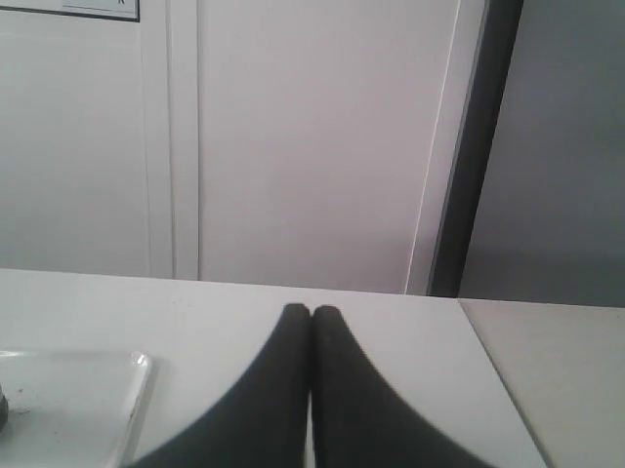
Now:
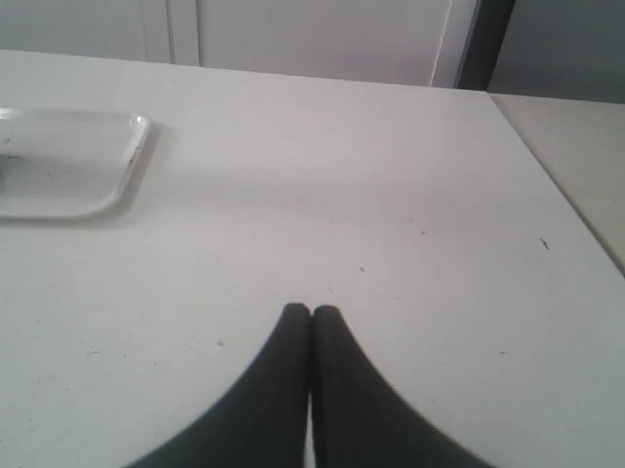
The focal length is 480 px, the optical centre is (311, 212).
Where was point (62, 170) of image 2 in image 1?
[68, 427]
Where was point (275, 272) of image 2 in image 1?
out of view
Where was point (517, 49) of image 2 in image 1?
[480, 245]
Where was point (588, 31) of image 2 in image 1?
[540, 231]
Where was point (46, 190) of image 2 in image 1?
[53, 455]
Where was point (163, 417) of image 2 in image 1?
out of view
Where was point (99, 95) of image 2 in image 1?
[104, 324]
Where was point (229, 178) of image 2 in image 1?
hidden
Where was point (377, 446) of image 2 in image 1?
on the gripper
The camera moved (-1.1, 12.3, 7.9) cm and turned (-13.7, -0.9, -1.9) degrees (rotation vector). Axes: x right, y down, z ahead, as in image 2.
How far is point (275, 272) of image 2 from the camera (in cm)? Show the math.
In image 1: out of view, so can't triangulate
Depth ≈ 35.4 cm
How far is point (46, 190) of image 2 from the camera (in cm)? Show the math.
In image 1: (53, 455)
Lens distortion: small
Corrected for the turn = (53, 455) rotated by (13.7, 0.9, 1.9) degrees = (78, 315)
Parallax in y = 315 - 190 = 125 px
Pixels from centre = 315 - 212 = 103 px
Depth = (focal length * move down - pixels from centre * move ahead) / parallax = (480 * 12.3 - 103 * 7.9) / 125 = (5904 - 813.7) / 125 = 5090.3 / 125 = 40.7 cm
